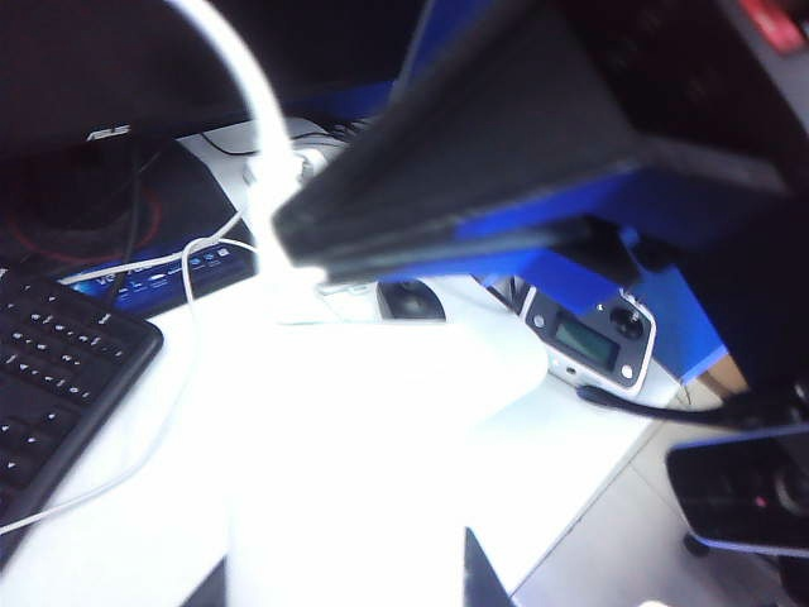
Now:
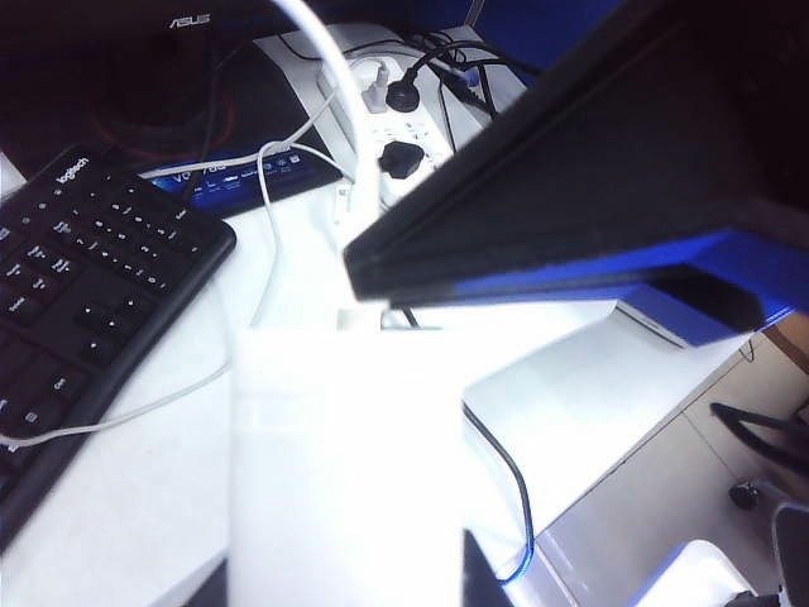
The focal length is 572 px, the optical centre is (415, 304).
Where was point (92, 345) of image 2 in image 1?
[10, 465]
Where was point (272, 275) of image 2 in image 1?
[203, 371]
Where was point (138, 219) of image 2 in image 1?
[59, 327]
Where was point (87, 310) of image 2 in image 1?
[5, 428]
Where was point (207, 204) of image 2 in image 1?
[133, 305]
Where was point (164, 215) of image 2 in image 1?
[87, 321]
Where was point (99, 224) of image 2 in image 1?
[17, 336]
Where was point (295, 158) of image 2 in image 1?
[223, 251]
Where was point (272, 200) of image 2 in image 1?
[198, 295]
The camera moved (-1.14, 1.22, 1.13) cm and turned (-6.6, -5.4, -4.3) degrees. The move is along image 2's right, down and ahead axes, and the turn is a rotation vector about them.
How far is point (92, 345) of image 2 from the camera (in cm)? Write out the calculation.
In image 1: (10, 465)
Lens distortion: small
Corrected for the turn = (10, 465) rotated by (6.6, 5.4, 4.3) degrees = (86, 362)
Shift in y = 362 - 345 = 17 px
Pixels from centre = 362 - 304 = 58 px
Depth = (focal length * move down - pixels from centre * move ahead) / shift = (572 * 1.22 - 58 * 1.13) / 17 = (697.84 - 65.54) / 17 = 632.3 / 17 = 37.2 cm
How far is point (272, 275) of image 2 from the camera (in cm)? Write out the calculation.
In image 1: (203, 371)
Lens distortion: small
Corrected for the turn = (203, 371) rotated by (6.6, 5.4, 4.3) degrees = (262, 290)
Shift in y = 290 - 275 = 15 px
Pixels from centre = 290 - 304 = -14 px
Depth = (focal length * move down - pixels from centre * move ahead) / shift = (572 * 1.22 - (-14) * 1.13) / 15 = (697.84 - (-15.82)) / 15 = 713.66 / 15 = 47.6 cm
